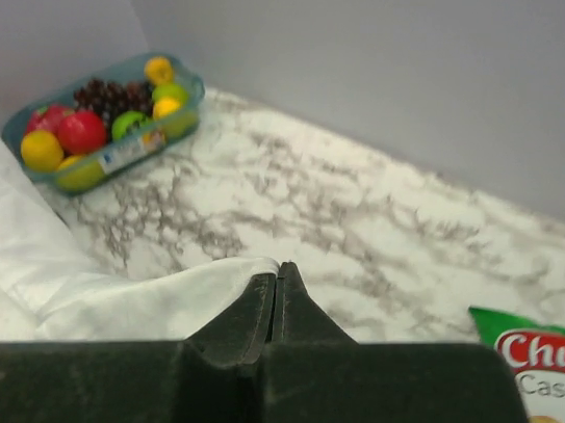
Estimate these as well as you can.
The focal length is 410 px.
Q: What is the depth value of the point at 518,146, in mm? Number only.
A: 557
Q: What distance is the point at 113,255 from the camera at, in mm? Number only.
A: 665
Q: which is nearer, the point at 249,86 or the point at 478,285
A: point at 478,285
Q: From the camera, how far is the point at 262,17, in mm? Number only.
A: 702
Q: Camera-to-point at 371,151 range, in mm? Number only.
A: 736
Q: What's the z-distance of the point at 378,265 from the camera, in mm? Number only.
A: 587
